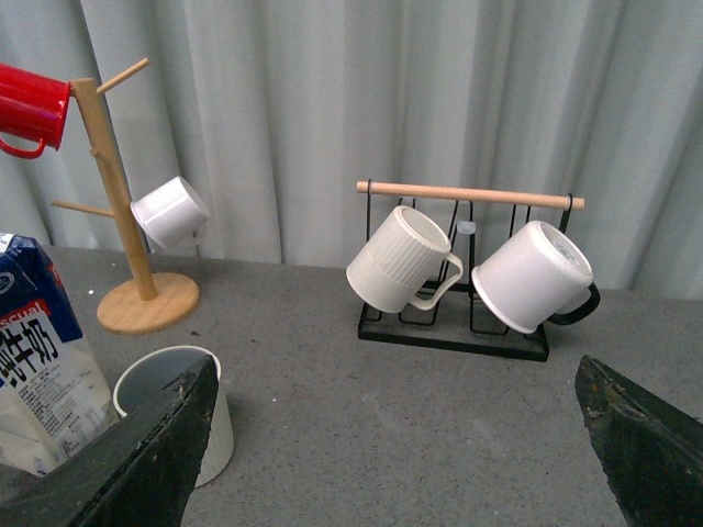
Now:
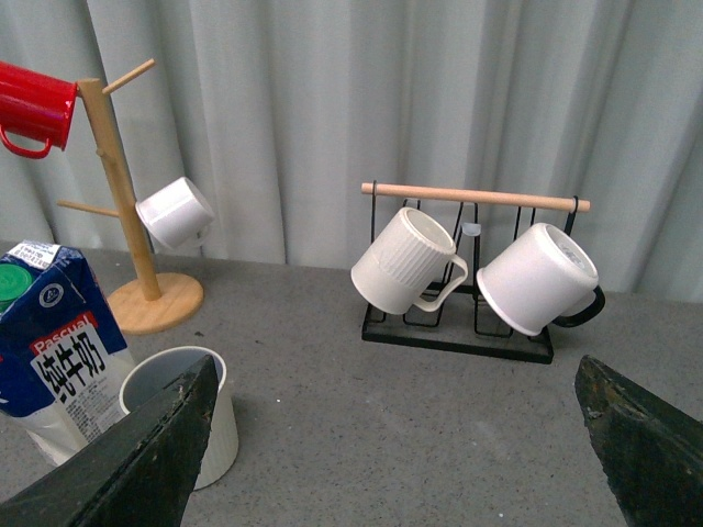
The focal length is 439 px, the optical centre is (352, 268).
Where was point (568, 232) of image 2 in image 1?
[563, 229]
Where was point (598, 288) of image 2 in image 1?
[592, 285]
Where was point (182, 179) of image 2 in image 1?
[177, 178]
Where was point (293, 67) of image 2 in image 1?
[288, 66]
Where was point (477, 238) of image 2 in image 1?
[472, 236]
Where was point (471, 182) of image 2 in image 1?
[467, 181]
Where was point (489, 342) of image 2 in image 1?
[485, 340]
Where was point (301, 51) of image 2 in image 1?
[296, 50]
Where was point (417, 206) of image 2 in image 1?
[413, 205]
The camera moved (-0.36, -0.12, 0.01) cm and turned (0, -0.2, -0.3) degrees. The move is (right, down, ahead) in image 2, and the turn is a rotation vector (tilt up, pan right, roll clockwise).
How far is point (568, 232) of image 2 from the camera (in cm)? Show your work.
Match in image 1: (563, 229)
Lens distortion: small
Corrected for the turn = (563, 229) rotated by (0, 0.2, 0.3) degrees = (565, 230)
Disparity in x = 565 - 568 = -3 px, too small to triangulate
Estimated depth ≈ 48.0 cm
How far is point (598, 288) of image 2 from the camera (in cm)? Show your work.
Match in image 1: (592, 285)
Lens distortion: small
Corrected for the turn = (592, 285) rotated by (0, 0.2, 0.3) degrees = (594, 286)
Disparity in x = 594 - 598 = -4 px, too small to triangulate
Estimated depth ≈ 45.4 cm
